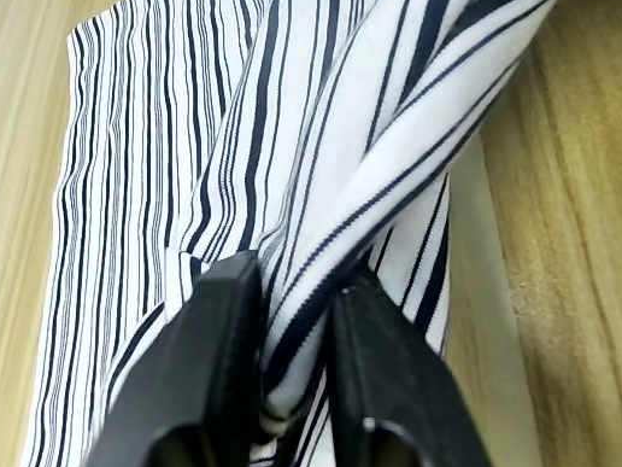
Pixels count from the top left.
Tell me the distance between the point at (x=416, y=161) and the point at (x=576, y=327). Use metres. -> Roughly 0.057 metres.
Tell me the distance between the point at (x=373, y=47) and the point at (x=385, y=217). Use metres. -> Roughly 0.039 metres.
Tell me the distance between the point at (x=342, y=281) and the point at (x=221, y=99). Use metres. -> Roughly 0.138 metres.
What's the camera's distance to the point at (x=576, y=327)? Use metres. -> Roughly 0.087 metres.
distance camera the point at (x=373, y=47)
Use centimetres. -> Its depth is about 8.2 centimetres.
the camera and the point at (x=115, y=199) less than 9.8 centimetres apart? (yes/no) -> no
